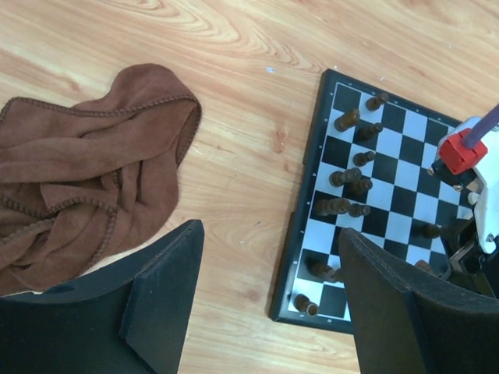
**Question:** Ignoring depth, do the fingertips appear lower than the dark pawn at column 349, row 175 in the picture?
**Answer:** yes

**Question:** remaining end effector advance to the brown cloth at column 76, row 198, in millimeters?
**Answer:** 78 millimeters

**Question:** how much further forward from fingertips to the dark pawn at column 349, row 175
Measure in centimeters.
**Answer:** 14.2 centimeters

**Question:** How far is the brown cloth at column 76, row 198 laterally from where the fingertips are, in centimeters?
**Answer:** left 15.3 centimeters

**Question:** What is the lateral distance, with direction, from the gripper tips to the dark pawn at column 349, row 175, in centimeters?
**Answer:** right 7.4 centimeters

